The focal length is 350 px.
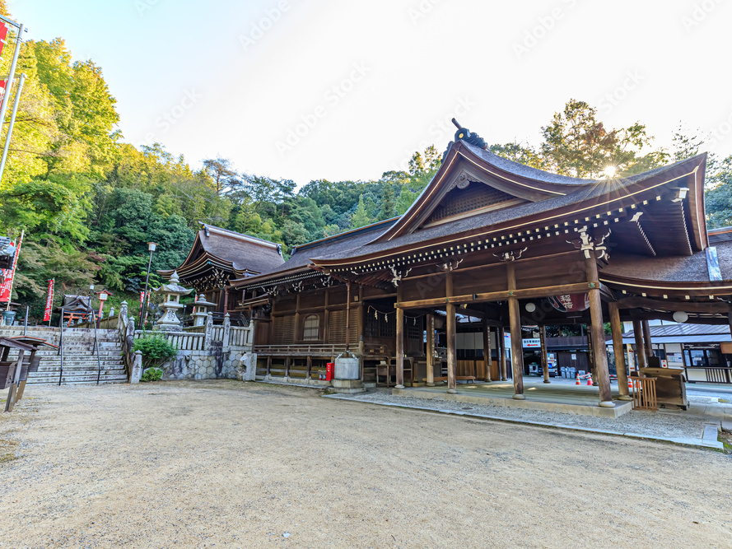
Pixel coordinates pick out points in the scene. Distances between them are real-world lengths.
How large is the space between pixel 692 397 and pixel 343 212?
5099cm

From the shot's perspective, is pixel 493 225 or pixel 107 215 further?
pixel 107 215

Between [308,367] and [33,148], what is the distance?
13747mm

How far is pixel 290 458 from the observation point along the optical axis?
414cm

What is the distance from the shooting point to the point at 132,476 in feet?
11.1

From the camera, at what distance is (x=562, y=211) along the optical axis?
277 inches

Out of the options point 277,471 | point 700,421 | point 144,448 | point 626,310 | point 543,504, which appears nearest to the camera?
point 543,504

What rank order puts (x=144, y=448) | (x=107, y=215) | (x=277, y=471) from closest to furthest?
(x=277, y=471), (x=144, y=448), (x=107, y=215)

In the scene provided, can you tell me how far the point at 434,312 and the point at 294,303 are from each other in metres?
6.18

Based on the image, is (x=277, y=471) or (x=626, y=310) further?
(x=626, y=310)

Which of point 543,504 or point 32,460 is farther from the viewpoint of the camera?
point 32,460

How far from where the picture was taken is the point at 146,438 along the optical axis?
16.0 ft

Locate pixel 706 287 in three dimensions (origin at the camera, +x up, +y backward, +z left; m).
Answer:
(-0.24, -6.33, -6.29)

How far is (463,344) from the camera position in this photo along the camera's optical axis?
15628 millimetres

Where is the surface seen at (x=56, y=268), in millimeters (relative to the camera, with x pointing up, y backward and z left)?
(411, -24443, 21453)

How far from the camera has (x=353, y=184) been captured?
212ft

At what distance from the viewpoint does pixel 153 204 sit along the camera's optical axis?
38104 mm

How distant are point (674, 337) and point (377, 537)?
945 inches

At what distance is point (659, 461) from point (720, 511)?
1589 mm

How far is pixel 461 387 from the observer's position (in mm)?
11505

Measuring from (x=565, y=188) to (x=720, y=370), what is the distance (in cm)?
1818

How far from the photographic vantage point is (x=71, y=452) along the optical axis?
4136mm

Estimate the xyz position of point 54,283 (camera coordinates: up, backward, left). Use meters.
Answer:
(-0.64, -25.16, 22.20)
